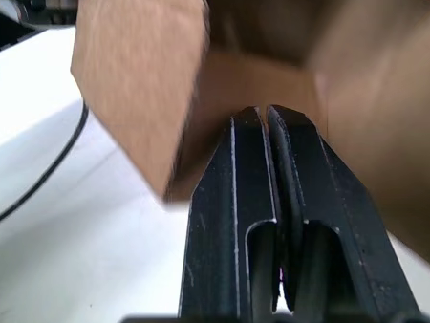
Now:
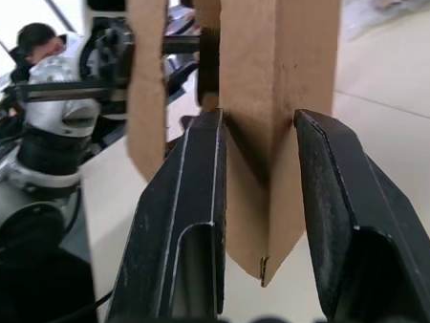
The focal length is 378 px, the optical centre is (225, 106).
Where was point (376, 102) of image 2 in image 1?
hidden
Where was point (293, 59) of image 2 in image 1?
moved
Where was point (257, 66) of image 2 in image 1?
moved
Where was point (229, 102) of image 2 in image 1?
moved
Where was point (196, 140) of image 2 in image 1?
on the gripper
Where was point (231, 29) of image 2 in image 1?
moved
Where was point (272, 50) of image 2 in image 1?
moved
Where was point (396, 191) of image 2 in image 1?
on the gripper
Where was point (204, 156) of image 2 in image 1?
on the gripper
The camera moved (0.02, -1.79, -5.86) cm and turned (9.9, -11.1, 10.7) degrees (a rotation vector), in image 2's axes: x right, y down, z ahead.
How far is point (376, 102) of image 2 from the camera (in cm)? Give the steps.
In image 1: hidden, so can't triangulate
Estimated depth: about 43.9 cm
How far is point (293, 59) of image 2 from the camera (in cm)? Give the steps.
In image 1: it moved, so can't triangulate
Estimated depth: about 10.0 cm
